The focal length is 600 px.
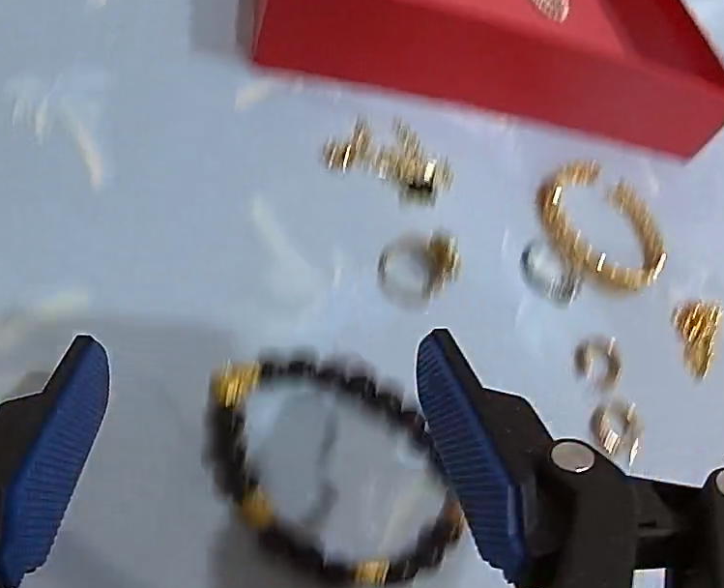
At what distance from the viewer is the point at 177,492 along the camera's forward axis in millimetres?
128

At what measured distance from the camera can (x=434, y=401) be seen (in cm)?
11.2

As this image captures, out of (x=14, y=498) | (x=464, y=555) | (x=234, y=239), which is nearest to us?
(x=14, y=498)

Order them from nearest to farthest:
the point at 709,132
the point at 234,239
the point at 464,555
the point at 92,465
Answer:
the point at 92,465
the point at 464,555
the point at 234,239
the point at 709,132

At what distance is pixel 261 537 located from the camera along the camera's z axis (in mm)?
129

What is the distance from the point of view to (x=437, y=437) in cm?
10.9

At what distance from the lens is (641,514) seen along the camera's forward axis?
7.9 cm

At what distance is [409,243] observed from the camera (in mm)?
191

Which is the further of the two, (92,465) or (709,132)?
(709,132)

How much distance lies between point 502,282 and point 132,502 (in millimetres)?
131

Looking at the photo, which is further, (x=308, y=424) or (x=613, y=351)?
(x=613, y=351)

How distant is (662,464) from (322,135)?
6.55 inches

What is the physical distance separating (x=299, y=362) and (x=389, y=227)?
0.059 meters

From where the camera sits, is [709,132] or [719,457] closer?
[719,457]

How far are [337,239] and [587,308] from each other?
9.4 cm

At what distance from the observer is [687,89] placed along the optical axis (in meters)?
0.233

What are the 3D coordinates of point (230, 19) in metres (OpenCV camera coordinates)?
(-0.052, -0.111, 0.218)

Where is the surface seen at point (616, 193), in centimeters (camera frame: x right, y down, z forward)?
(11.2, -3.9, 24.1)

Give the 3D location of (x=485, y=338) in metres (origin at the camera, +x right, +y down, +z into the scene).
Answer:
(0.038, 0.014, 0.181)

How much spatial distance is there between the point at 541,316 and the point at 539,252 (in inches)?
1.06

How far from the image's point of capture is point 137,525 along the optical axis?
0.121m

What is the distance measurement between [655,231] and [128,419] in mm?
216

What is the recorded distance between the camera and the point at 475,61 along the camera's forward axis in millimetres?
213
